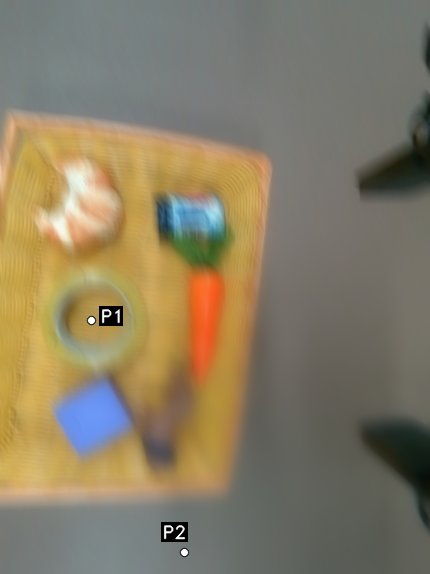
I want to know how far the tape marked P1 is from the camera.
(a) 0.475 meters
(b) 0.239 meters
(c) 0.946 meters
(a)
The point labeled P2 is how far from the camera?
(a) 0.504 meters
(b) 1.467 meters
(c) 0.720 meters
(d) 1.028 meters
(a)
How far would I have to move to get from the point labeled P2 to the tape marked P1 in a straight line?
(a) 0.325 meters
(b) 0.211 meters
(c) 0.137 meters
(a)
